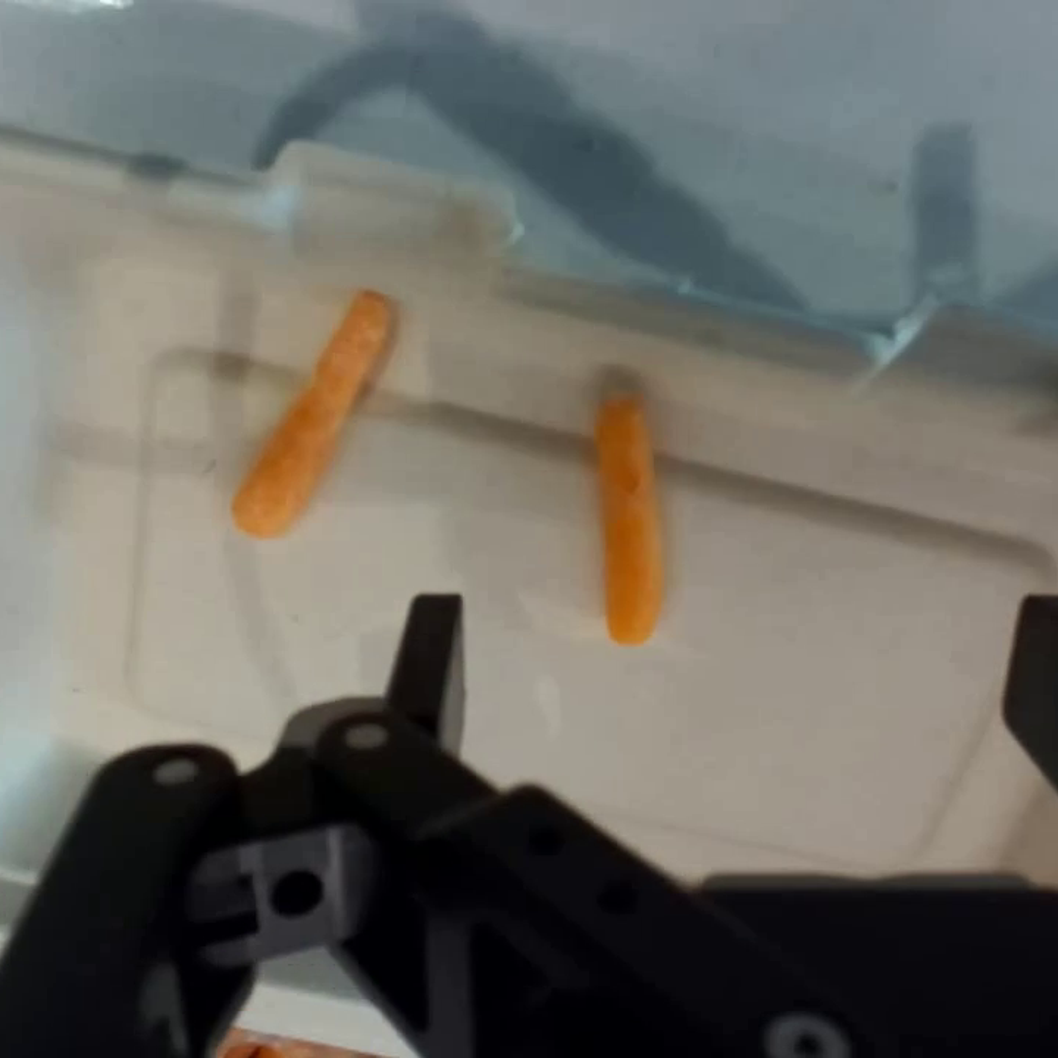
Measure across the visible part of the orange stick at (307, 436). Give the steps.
True span ≈ 4.5 cm
Edges: (251, 534), (387, 300)
Apparent span = √((387 - 251)² + (534 - 300)²) = 271 px
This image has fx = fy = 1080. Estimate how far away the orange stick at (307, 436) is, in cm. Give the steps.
Distance from the camera = focal length × true span / apparent span = 1080 × 4.5 / 271 = 17.9 cm
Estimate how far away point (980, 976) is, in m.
0.085
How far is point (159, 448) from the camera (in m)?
0.185
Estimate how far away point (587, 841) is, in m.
0.092
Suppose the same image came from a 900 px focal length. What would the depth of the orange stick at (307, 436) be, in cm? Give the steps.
Distance from the camera = focal length × true span / apparent span = 900 × 4.5 / 271 = 14.9 cm
